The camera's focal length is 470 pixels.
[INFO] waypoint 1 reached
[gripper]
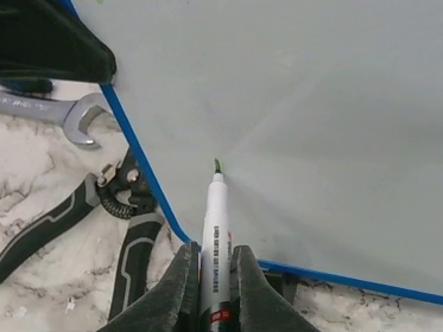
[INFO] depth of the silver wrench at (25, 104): 384 mm.
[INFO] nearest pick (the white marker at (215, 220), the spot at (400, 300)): The white marker at (215, 220).
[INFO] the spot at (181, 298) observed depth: 100 mm.
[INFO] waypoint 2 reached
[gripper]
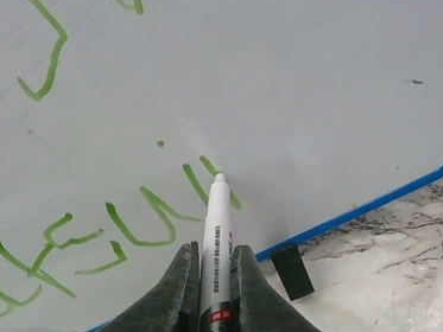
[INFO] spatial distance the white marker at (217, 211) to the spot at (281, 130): 41 mm.
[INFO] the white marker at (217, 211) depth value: 162 mm.
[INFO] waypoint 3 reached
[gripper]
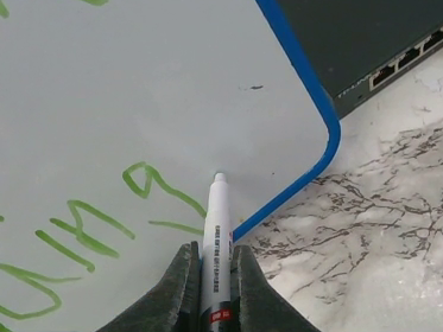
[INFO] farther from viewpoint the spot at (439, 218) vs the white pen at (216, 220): The spot at (439, 218).
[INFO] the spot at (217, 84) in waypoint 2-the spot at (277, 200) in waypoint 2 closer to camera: The spot at (217, 84) in waypoint 2.
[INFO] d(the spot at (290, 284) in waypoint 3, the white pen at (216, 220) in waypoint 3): 76 mm.
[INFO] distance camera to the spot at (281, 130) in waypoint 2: 178 mm.
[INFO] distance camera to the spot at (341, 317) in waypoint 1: 223 mm.
